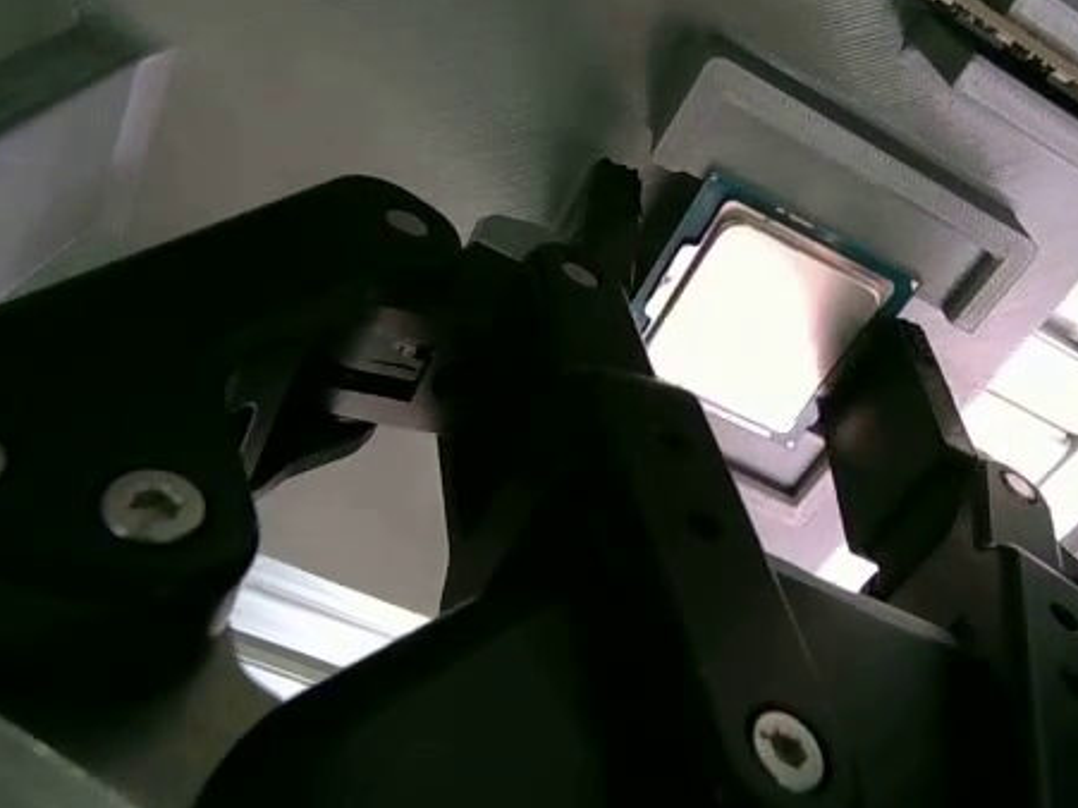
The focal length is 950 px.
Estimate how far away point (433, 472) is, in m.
0.181
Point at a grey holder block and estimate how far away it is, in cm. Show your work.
Location: (744, 118)
Edges: (828, 228), (879, 134)
Apparent span = √((879 - 828)² + (228 - 134)²) = 107 px
Physical span ≈ 1.6 cm
Depth = focal length × physical span / apparent span = 950 × 1.6 / 107 = 14.2 cm
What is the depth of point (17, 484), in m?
0.064
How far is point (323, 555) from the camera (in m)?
0.194
